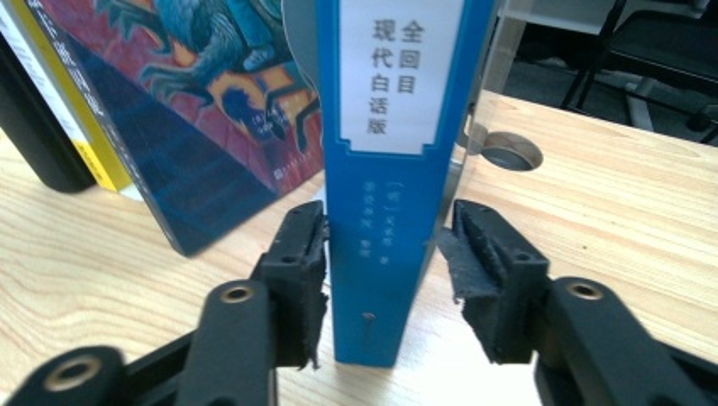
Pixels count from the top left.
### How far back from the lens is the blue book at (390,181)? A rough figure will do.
around 8 cm

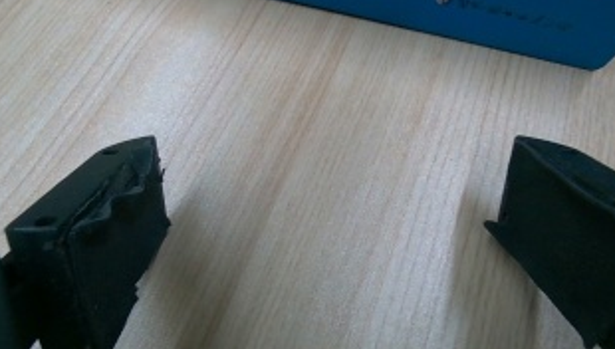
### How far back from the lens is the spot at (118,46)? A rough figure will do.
around 12 cm

